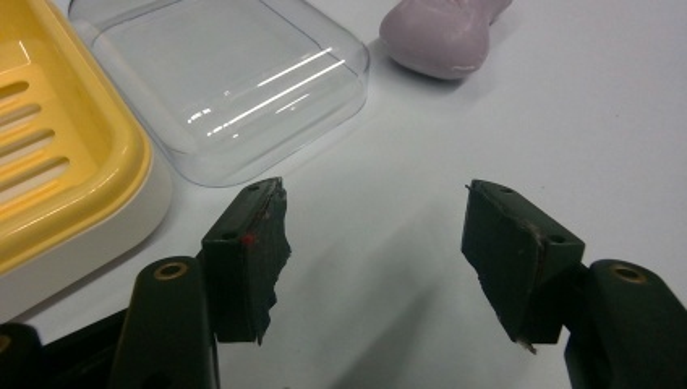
Given point 203,234 and point 242,57, the farther one from the lens is point 242,57.
From the viewpoint of this photo, point 20,222 is 85 millimetres away.
From the look of it, point 587,292 is 64 millimetres from the camera.
Of point 214,36 and point 328,188, the camera is closer to point 328,188.
